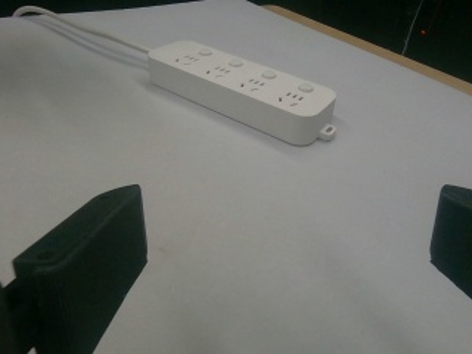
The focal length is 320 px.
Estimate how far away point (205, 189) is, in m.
0.24
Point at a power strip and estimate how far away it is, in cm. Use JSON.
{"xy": [279, 103], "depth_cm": 28.0}
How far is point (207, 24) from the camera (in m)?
0.53
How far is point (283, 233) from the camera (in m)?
0.21
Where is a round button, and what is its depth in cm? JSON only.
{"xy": [306, 87], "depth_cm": 30.5}
